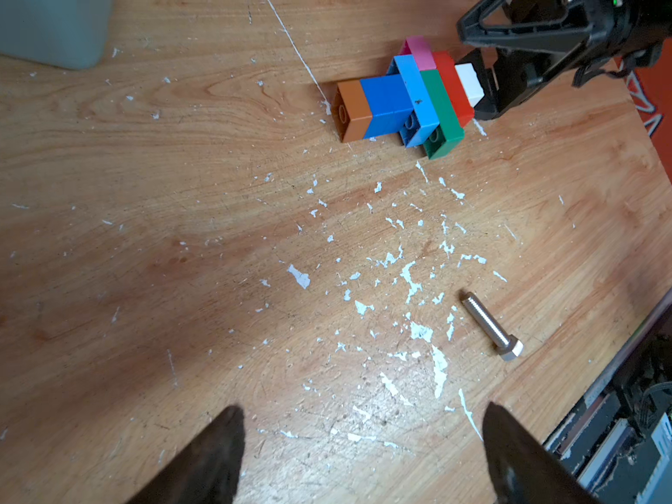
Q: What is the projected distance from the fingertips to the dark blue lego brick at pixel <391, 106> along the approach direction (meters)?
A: Roughly 0.21 m
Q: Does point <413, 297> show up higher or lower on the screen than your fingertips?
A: Higher
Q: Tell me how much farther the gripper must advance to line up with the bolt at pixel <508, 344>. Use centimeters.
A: Roughly 14 cm
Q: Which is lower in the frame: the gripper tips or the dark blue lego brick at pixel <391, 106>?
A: The gripper tips
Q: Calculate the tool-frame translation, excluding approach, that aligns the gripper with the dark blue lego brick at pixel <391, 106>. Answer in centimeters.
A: 3 cm to the right, then 8 cm up
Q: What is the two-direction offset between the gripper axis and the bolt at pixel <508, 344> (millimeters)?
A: 133 mm to the right, then 100 mm down
